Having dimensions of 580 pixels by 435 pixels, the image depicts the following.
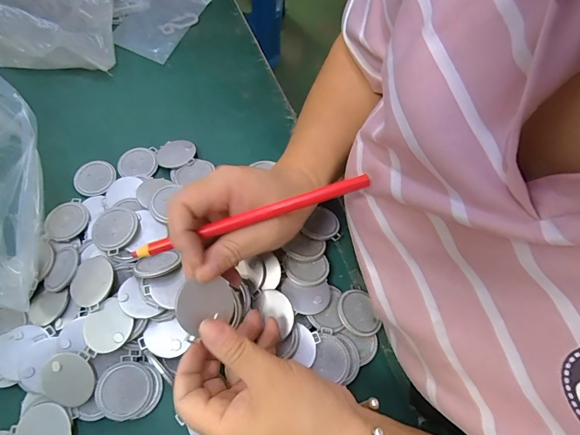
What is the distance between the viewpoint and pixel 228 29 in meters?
0.439

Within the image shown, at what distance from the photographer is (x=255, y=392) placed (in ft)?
0.654

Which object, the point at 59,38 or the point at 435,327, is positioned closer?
the point at 435,327

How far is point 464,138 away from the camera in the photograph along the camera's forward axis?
7.36 inches

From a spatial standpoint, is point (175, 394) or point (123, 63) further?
point (123, 63)

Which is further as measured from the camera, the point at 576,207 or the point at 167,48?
the point at 167,48

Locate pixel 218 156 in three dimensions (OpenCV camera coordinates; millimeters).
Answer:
(-75, -64, 361)

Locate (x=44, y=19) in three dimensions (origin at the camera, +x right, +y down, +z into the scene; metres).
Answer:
(-0.280, -0.226, 0.375)

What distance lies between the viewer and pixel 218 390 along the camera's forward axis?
0.783 ft

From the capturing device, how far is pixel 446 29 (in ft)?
0.607

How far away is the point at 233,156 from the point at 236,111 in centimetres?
6.3

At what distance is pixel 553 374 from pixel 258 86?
363mm

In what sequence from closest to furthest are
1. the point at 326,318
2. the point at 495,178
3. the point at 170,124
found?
the point at 495,178 → the point at 326,318 → the point at 170,124

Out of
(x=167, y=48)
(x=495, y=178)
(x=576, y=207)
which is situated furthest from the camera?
(x=167, y=48)

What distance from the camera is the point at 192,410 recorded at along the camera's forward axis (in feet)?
0.685

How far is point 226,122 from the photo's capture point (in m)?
0.385

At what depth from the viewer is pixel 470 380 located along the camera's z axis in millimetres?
197

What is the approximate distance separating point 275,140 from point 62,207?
8.75 inches

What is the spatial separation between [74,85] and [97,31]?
69 mm

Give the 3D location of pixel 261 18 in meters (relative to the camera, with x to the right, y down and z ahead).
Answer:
(-0.100, -0.671, 1.189)

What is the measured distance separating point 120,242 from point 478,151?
0.839 feet

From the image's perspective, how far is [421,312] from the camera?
8.67 inches

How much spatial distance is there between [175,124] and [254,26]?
965mm
